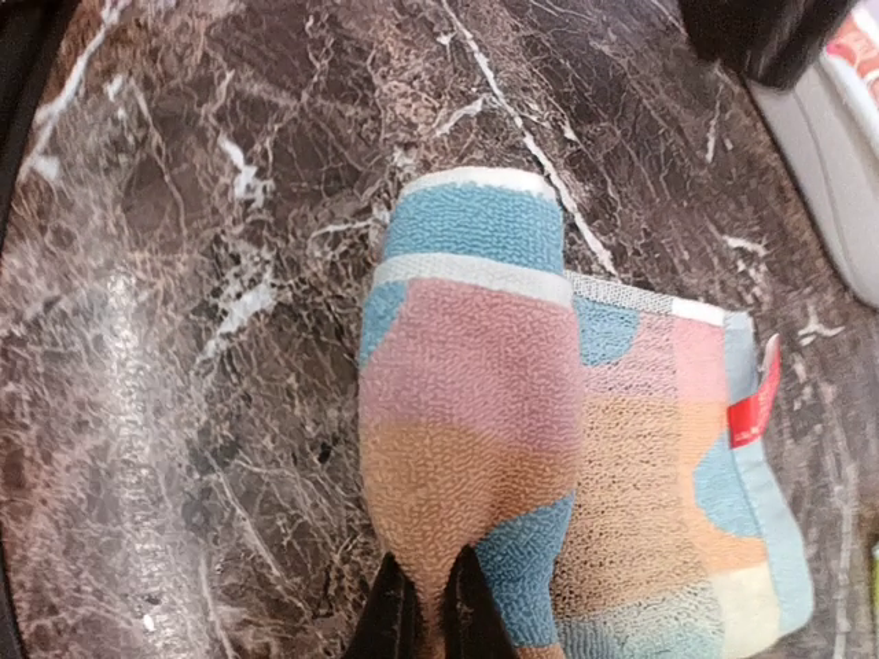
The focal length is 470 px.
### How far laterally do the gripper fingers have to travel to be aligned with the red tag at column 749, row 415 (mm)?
Right 115 mm.

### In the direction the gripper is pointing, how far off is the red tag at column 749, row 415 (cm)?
5.2 cm.

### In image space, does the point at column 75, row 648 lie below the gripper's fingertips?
Yes.

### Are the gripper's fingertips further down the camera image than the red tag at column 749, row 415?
Yes.

